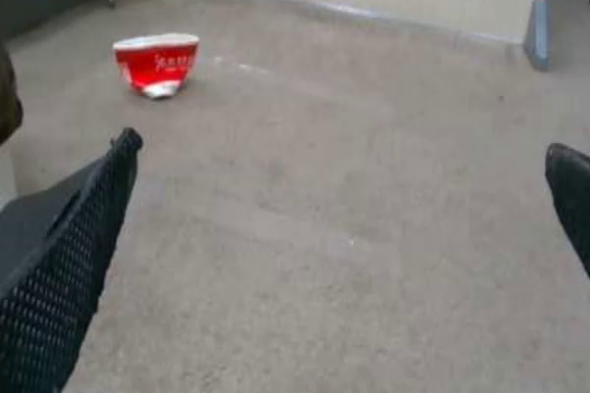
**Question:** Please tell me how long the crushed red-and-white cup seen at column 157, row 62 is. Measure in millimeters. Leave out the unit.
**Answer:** 136

